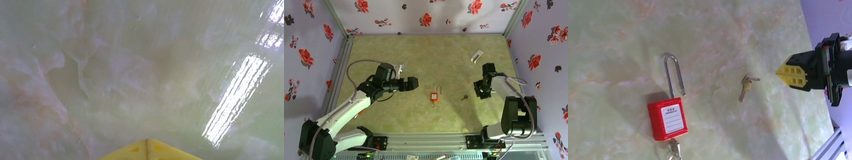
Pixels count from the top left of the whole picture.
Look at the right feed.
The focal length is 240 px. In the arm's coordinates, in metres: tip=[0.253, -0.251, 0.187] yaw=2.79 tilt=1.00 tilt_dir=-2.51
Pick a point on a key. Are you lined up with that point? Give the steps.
Key: pixel (747, 86)
Spot straight below the gripper: (570, 152)
Gap right in the picture: about 0.278 m
Gap up in the picture: about 0.113 m
Picture right, in the arm's axes = (cos(yaw), sin(yaw)) = (cos(2.79), sin(2.79)) = (-0.939, 0.344)
Picture up, in the arm's axes = (-sin(yaw), cos(yaw)) = (-0.344, -0.939)
Move = gap right * picture right + gap up * picture up = 0.278 * (-0.939, 0.344) + 0.113 * (-0.344, -0.939) = (-0.300, -0.010) m
Goal = tip + move = (0.253, -0.251) + (-0.300, -0.010) = (-0.047, -0.261) m
Length of the move = sqrt((-0.300)^2 + (-0.010)^2) = 0.300 m
Lined up (within 0.02 m)? 0.300 >= 0.02, so no
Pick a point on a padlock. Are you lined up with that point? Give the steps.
Padlock: pixel (668, 119)
Spot straight below the gripper: (570, 152)
Gap right in the picture: about 0.097 m
Gap up in the picture: about 0.038 m
Picture right, in the arm's axes = (cos(yaw), sin(yaw)) = (cos(2.79), sin(2.79)) = (-0.939, 0.344)
Picture up, in the arm's axes = (-sin(yaw), cos(yaw)) = (-0.344, -0.939)
Move = gap right * picture right + gap up * picture up = 0.097 * (-0.939, 0.344) + 0.038 * (-0.344, -0.939) = (-0.104, -0.002) m
Goal = tip + move = (0.253, -0.251) + (-0.104, -0.002) = (0.149, -0.253) m
Length of the move = sqrt((-0.104)^2 + (-0.002)^2) = 0.104 m
Lined up (within 0.02 m)? 0.104 >= 0.02, so no
